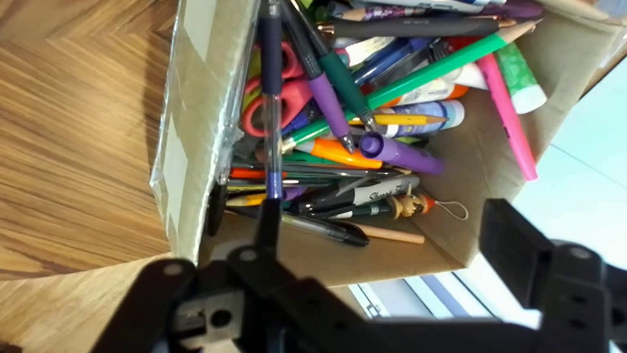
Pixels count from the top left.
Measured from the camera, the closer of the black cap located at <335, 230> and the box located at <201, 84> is the box.
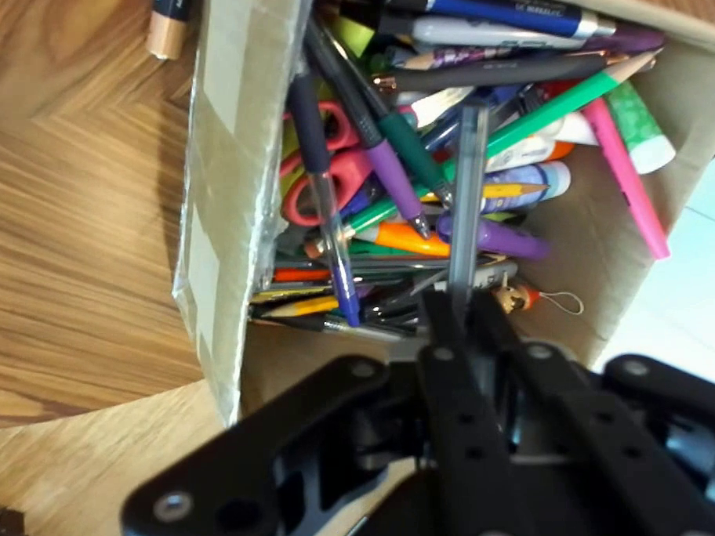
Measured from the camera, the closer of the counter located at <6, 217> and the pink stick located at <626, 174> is the counter.
